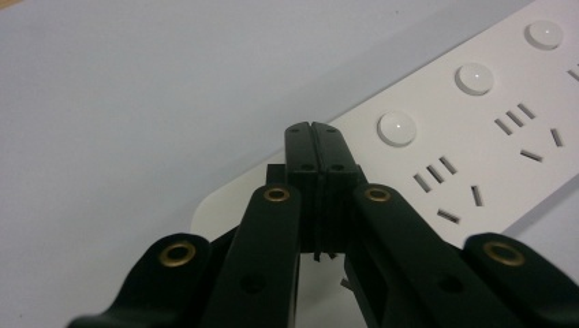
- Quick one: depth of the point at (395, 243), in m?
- Estimated at 0.060 m.
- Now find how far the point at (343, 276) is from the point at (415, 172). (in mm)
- 47 mm
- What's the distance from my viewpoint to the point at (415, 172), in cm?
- The camera is 10.9 cm from the point at (415, 172).
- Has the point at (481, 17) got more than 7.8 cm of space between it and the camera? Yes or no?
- Yes.
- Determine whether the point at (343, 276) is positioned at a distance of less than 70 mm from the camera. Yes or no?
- No.
